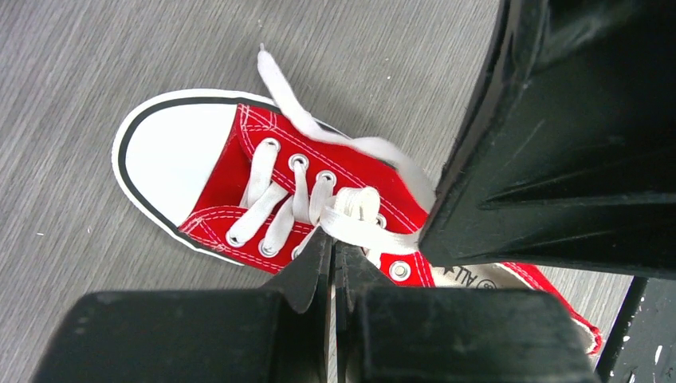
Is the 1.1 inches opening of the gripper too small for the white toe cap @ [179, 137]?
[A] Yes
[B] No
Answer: [A]
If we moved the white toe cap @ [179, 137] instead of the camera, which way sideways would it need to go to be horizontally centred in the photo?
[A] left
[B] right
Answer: [B]
